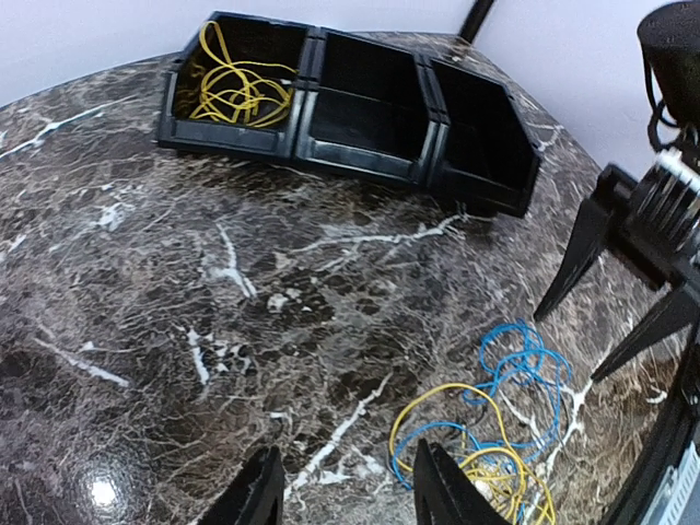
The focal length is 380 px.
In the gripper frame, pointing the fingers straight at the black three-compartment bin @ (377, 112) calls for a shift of 3.9 centimeters to the right and 8.1 centimeters up.
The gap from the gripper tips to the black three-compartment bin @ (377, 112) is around 40.6 centimeters.
